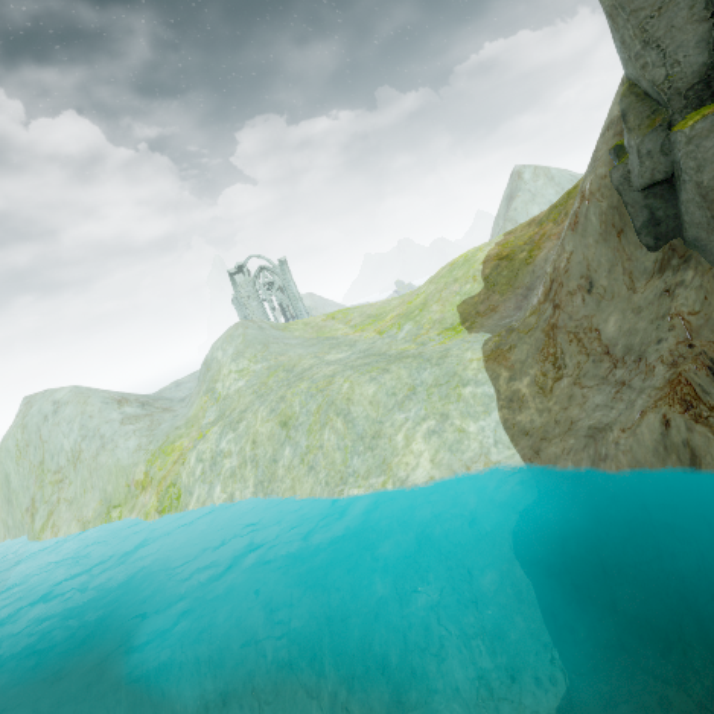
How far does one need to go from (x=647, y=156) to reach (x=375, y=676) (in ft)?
57.8

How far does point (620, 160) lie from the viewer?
1612 cm

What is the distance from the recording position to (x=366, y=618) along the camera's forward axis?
15467 millimetres

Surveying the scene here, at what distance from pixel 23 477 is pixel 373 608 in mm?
30815

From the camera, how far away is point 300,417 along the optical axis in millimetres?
23354

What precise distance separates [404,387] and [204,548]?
12.4m

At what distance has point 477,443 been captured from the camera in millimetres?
17282

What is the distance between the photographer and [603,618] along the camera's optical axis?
40.7 feet

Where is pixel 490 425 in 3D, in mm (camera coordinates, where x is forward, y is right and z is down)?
(17458, 4962, 2537)

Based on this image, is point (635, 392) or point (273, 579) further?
point (273, 579)

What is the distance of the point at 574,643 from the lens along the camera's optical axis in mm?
12379

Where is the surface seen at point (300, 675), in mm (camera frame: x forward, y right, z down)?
(16531, -1872, 10893)

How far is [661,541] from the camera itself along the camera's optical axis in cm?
1215

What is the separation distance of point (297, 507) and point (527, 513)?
32.5 feet

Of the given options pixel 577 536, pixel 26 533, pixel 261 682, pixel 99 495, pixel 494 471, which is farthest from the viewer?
pixel 26 533

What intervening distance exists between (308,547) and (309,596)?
198cm

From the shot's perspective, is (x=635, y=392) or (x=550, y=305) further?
(x=550, y=305)

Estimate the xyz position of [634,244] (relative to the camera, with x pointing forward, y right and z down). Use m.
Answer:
(16.22, 9.62, -3.88)

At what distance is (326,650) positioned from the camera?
16079 mm

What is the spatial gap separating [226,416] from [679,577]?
2304 cm

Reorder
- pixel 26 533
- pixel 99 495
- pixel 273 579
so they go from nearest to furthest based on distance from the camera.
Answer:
pixel 273 579 < pixel 99 495 < pixel 26 533

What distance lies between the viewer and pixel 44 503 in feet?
110

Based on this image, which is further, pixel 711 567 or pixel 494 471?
pixel 494 471
